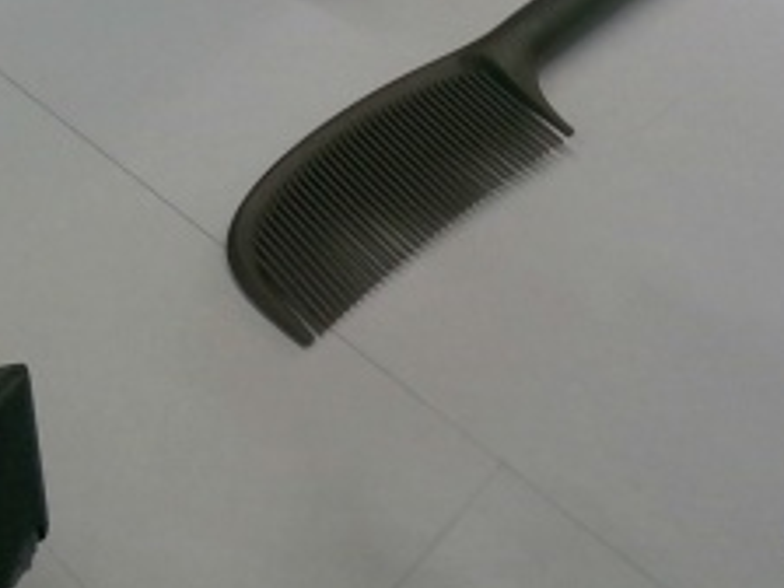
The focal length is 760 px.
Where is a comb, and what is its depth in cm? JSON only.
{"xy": [456, 127], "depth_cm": 23.3}
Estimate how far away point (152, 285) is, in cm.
22.4
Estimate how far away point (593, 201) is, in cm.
22.5
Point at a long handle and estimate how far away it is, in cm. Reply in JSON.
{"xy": [533, 33], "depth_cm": 23.8}
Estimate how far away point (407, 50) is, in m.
0.255
